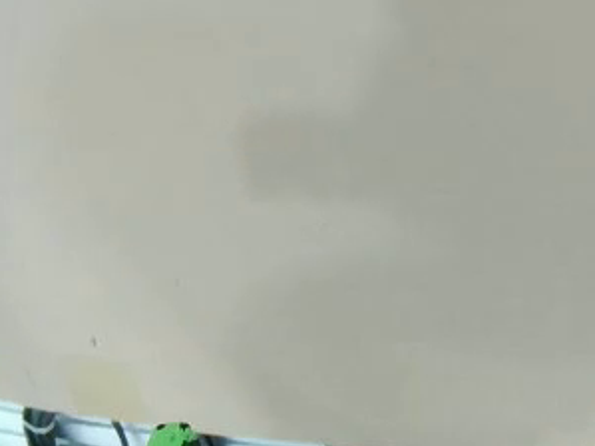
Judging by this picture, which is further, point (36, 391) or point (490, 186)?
point (36, 391)

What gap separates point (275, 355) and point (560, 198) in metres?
0.142

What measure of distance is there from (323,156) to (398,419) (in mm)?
130

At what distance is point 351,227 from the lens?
0.919 ft

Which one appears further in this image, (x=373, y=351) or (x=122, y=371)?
(x=122, y=371)

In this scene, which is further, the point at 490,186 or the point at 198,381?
the point at 198,381

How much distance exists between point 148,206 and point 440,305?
0.127m

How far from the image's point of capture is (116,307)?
0.327 metres

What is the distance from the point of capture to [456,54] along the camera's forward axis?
0.787 ft

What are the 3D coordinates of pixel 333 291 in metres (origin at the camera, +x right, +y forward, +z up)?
(0.014, 0.296, -0.028)

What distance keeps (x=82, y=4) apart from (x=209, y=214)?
0.098m

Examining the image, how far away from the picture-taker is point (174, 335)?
0.327 m

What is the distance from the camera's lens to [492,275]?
0.275 metres

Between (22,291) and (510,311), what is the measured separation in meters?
0.228

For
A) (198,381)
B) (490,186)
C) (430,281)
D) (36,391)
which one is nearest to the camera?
(490,186)

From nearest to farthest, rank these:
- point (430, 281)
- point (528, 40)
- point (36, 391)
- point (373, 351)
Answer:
point (528, 40)
point (430, 281)
point (373, 351)
point (36, 391)

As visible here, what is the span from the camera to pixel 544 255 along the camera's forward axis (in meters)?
0.266

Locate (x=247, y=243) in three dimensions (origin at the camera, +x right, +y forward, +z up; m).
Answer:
(-0.020, 0.294, -0.008)

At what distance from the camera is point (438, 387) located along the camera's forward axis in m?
0.307

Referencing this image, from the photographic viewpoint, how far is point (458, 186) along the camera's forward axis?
262 mm

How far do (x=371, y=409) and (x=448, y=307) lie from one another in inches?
2.65

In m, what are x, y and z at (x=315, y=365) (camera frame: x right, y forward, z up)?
(0.007, 0.316, -0.063)

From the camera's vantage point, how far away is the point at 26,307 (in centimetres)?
34.2
